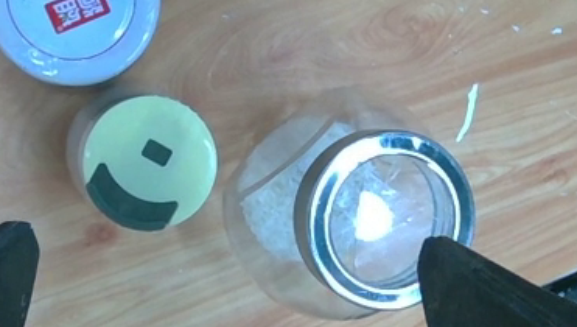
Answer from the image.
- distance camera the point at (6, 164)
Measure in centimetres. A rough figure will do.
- 31 cm
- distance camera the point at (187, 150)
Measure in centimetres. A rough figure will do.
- 23 cm
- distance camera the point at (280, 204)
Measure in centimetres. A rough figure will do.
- 27 cm
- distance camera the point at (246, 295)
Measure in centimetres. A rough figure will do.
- 35 cm
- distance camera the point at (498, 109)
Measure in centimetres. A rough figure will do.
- 39 cm
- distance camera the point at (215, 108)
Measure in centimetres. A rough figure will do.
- 34 cm
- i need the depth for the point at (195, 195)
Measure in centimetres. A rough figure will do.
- 23 cm
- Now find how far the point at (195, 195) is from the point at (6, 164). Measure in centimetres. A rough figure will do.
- 13 cm
